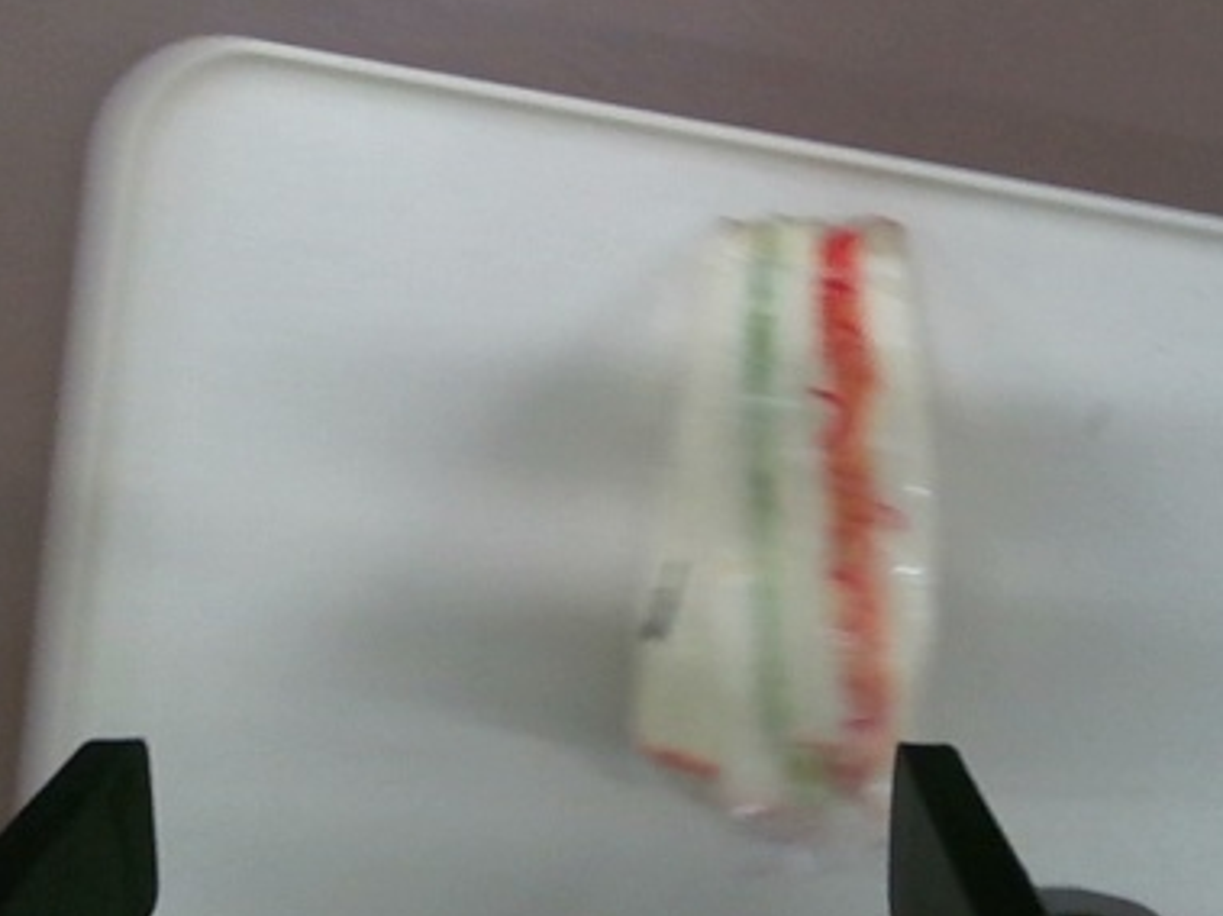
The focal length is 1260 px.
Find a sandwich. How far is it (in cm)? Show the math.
Pixel: (785, 524)
Endpoints: (758, 824), (839, 220)
Span in pixels = √((839 − 758)² + (824 − 220)²) = 609 px
Real span ≈ 14.7 cm
Distance from the camera = focal length × real span ÷ span in pixels = 1260 × 14.7 ÷ 609 = 30.4 cm
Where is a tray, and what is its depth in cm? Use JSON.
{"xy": [324, 469], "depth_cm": 32.6}
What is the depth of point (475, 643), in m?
0.333
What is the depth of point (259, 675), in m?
0.333
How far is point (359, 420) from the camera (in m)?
0.324
